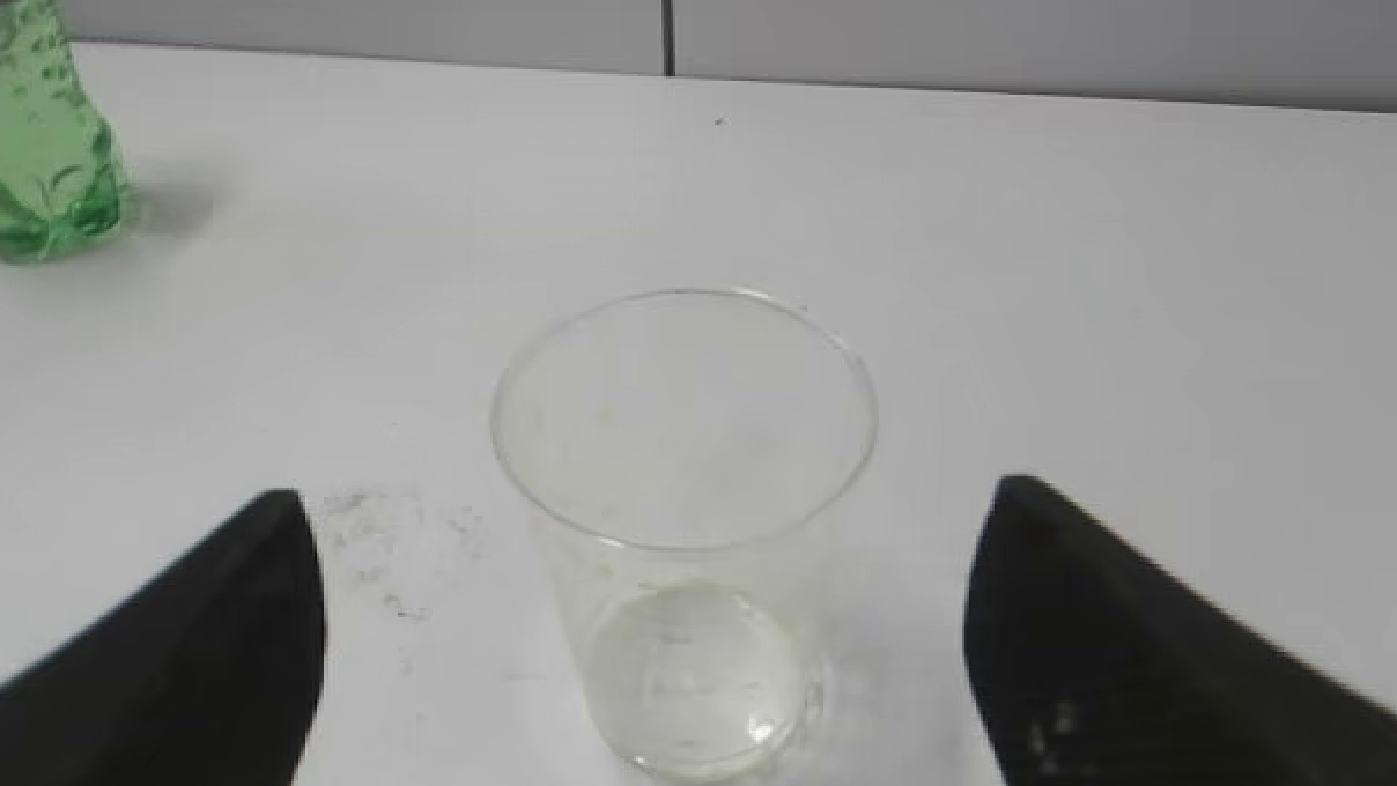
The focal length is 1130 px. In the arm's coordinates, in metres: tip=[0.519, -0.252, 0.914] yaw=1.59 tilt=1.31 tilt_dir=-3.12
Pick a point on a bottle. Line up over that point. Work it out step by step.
Bottle: at (21, 144)
Going straight down, the gripper lands: below the image
Error right in the image ~ -0.206 m
Error up in the image ~ 0.267 m
Image right, in the arm's axes = (cos(yaw), sin(yaw)) = (cos(1.59), sin(1.59)) = (-0.019, 1.000)
Image up, in the arm's axes = (-sin(yaw), cos(yaw)) = (-1.000, -0.019)
Move = error right * image right + error up * image up = -0.206 * (-0.019, 1.000) + 0.267 * (-1.000, -0.019) = (-0.263, -0.211) m
Target = tip + move = (0.519, -0.252) + (-0.263, -0.211) = (0.256, -0.463) m
Length of the move = sqrt((-0.263)**2 + (-0.211)**2) = 0.337 m
Lined up already (within 0.02 m)? 0.337 >= 0.02, so no
